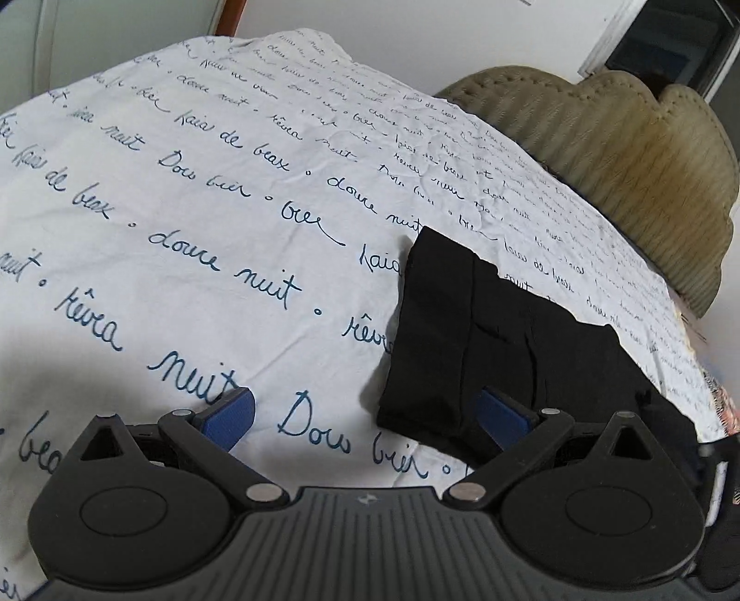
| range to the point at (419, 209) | 31.5 cm. |
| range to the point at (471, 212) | 37.3 cm. |
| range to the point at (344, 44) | 90.3 cm. |
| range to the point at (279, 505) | 5.9 cm. |
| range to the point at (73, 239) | 13.7 cm. |
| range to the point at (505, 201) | 45.2 cm. |
